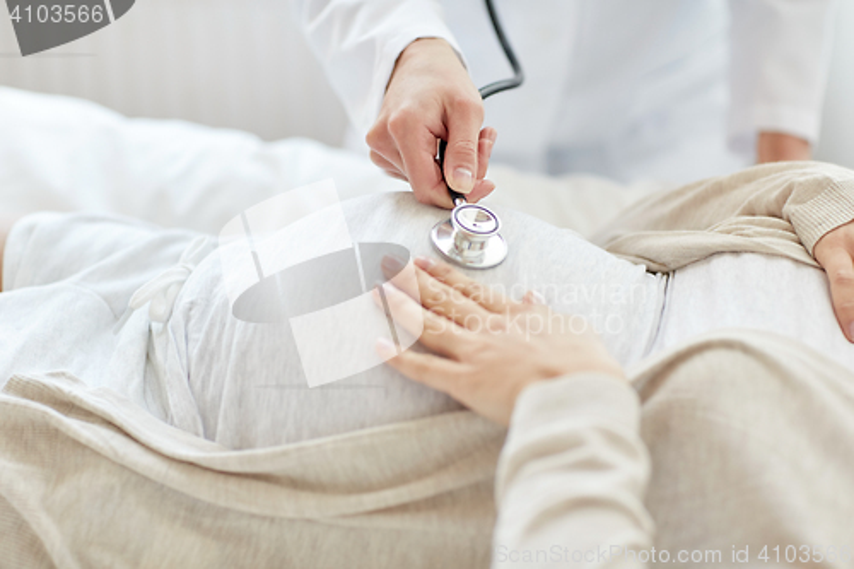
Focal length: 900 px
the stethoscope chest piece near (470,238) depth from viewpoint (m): 0.52
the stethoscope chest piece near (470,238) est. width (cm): 4
